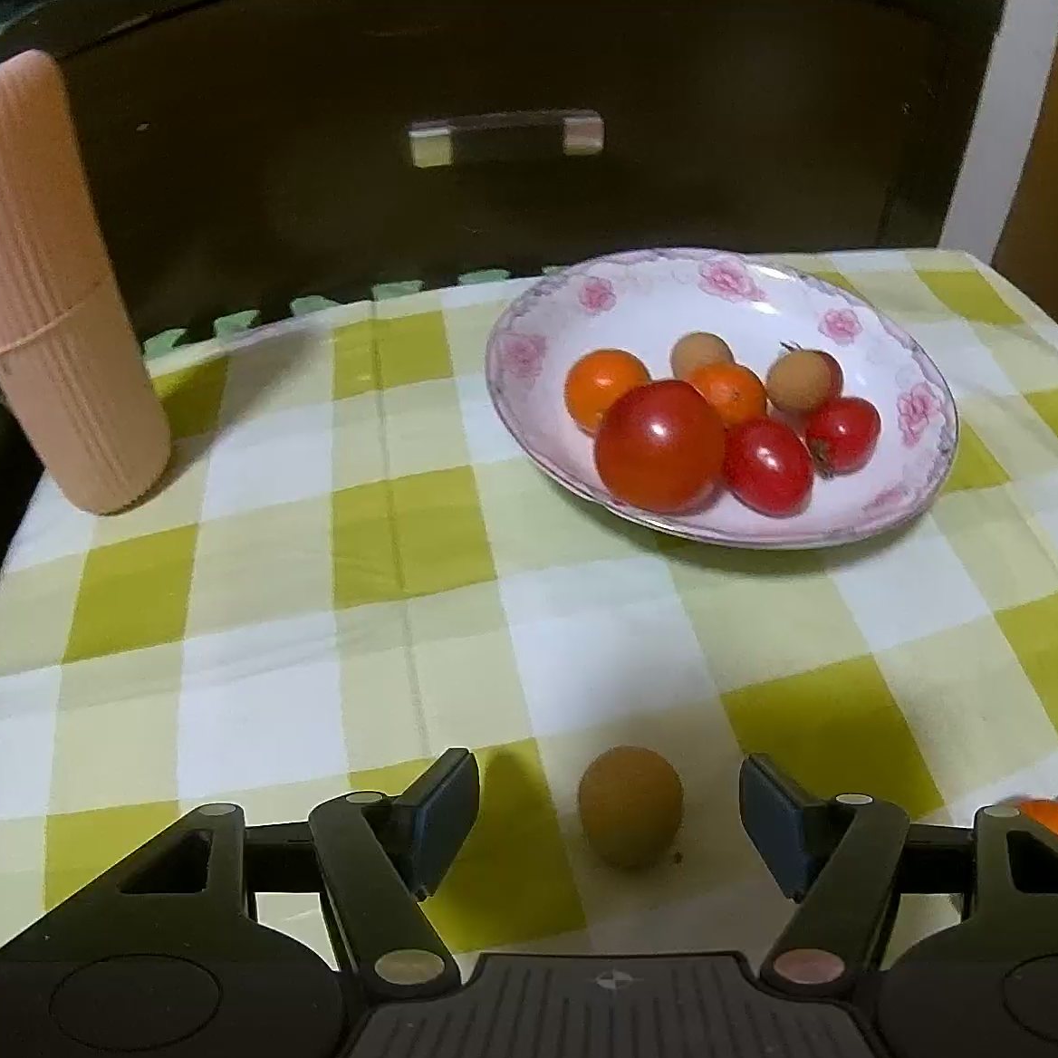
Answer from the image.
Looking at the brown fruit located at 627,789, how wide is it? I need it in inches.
Approximately 1.0 in.
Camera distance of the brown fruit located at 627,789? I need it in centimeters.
Approximately 15.8 cm.
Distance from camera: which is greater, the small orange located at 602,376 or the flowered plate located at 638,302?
The flowered plate.
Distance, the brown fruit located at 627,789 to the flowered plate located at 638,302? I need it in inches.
Approximately 8.6 in.
